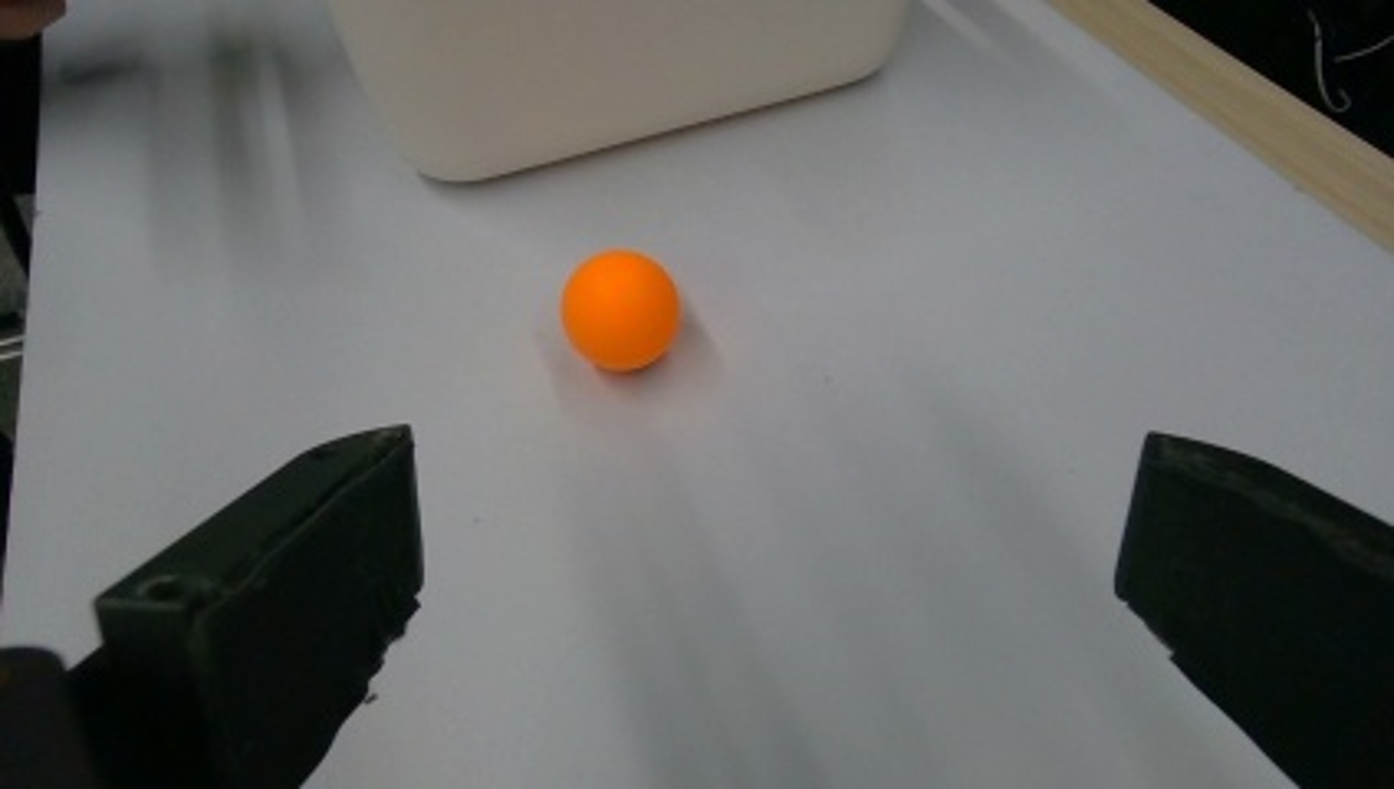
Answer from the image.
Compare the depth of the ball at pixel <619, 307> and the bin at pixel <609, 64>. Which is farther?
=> the bin
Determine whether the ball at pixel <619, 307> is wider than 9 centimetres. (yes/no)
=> no
